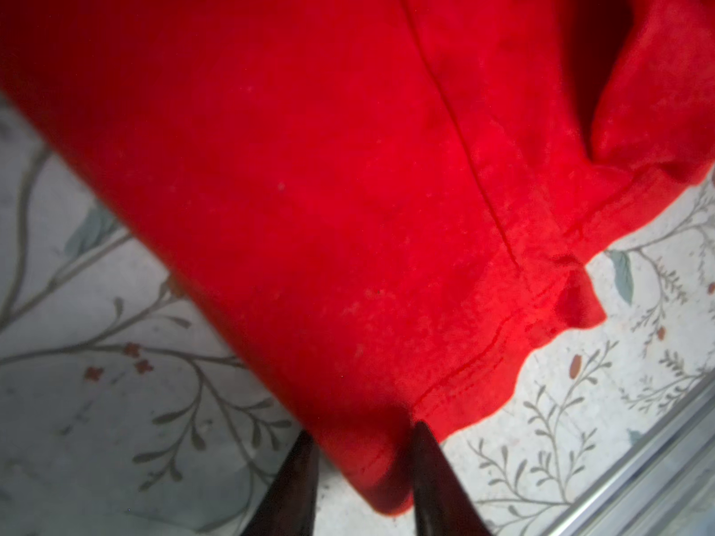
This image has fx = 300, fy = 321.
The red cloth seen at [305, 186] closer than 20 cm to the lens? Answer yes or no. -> Yes
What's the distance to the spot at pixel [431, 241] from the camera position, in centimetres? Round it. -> Approx. 9 cm
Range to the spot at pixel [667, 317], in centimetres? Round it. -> Approx. 15 cm
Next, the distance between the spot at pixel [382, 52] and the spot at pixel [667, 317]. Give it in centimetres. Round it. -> Approx. 19 cm
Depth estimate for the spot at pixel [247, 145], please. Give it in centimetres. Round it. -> Approx. 7 cm
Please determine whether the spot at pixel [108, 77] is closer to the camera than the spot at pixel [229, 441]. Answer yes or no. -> Yes
